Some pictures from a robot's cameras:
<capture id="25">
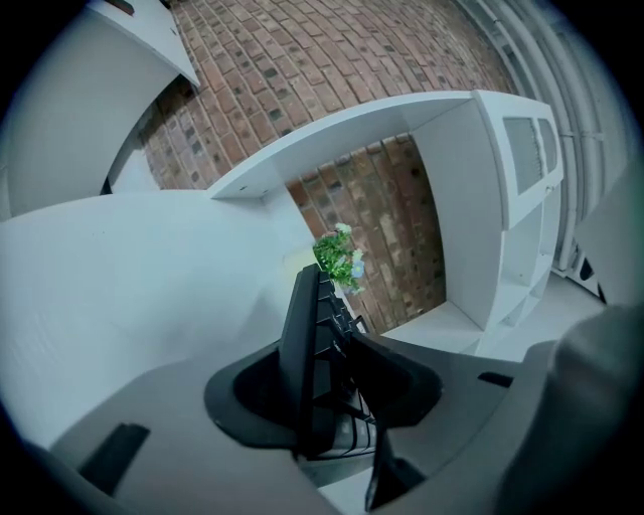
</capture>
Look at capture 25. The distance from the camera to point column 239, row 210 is 0.26m.
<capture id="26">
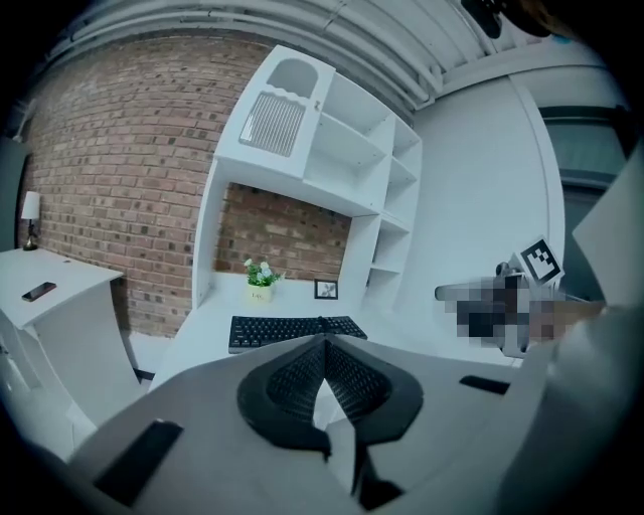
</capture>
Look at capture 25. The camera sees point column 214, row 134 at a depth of 0.36m.
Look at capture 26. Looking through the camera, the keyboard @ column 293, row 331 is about 0.42m away.
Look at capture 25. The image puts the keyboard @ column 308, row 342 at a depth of 0.07m.
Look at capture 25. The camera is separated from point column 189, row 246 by 0.13m.
